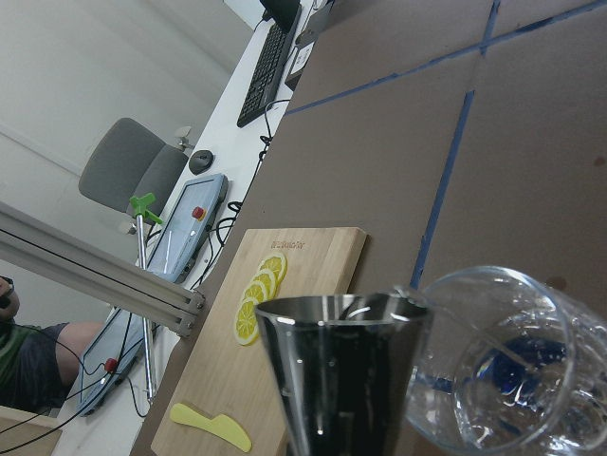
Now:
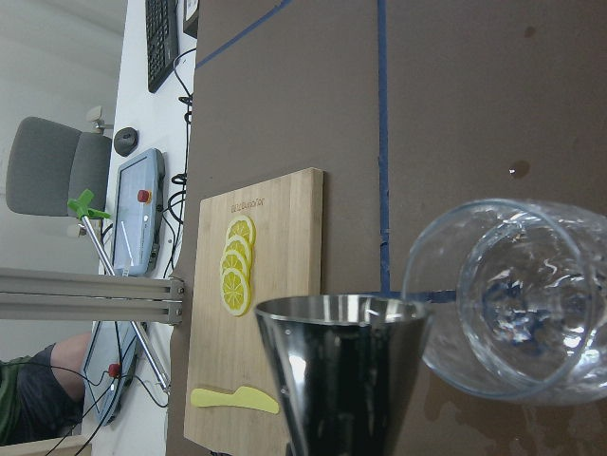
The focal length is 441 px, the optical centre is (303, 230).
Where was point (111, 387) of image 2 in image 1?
[102, 380]
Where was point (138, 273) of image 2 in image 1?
[168, 280]
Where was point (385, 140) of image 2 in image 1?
[434, 222]
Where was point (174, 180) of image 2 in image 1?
[230, 205]
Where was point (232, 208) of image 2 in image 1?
[273, 244]
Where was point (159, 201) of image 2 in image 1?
[210, 222]
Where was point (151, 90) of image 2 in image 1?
[239, 124]
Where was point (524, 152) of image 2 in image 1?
[565, 270]
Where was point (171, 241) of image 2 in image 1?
[207, 261]
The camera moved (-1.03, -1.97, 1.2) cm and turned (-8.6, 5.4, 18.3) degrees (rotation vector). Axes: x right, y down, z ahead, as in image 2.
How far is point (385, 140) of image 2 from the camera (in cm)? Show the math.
In image 1: (434, 222)
Lens distortion: small
Corrected for the turn = (434, 222) rotated by (8.6, -5.4, -18.3) degrees = (373, 123)
Shift in y = 123 - 140 = -17 px
Pixels from centre = 123 - 230 = -107 px
Depth = (focal length × move down - pixels from centre × move ahead) / shift = (441 × (-1.97) - (-107) × 1.2) / (-17) = (-868.77 - (-128.4)) / (-17) = -740.37 / (-17) = 43.6 cm
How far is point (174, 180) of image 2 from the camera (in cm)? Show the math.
In image 1: (230, 205)
Lens distortion: small
Corrected for the turn = (230, 205) rotated by (8.6, -5.4, -18.3) degrees = (170, 170)
Shift in y = 170 - 180 = -10 px
Pixels from centre = 170 - 230 = -60 px
Depth = (focal length × move down - pixels from centre × move ahead) / shift = (441 × (-1.97) - (-60) × 1.2) / (-10) = (-868.77 - (-72)) / (-10) = -796.77 / (-10) = 79.7 cm
